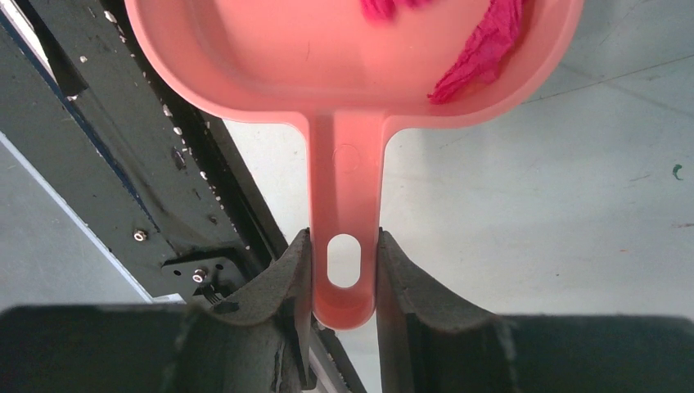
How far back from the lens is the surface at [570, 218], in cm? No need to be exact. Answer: ~23 centimetres
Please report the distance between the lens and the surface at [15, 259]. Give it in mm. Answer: ~308 millimetres
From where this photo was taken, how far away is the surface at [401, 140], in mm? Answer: ~210 millimetres
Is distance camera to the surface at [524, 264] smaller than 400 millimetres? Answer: Yes
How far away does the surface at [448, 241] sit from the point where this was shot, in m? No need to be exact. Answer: ~0.25 metres
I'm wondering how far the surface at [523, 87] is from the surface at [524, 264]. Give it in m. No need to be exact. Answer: ~0.18 metres
